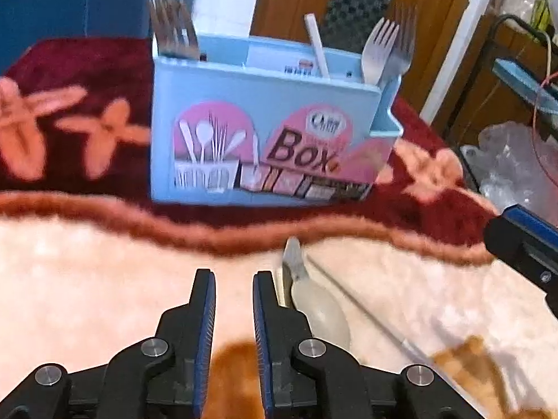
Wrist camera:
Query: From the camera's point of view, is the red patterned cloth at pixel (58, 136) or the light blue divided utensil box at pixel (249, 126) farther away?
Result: The red patterned cloth.
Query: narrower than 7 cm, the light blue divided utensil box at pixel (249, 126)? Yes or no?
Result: No.
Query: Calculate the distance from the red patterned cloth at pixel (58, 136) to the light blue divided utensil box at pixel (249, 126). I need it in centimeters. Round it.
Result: Approximately 18 cm.
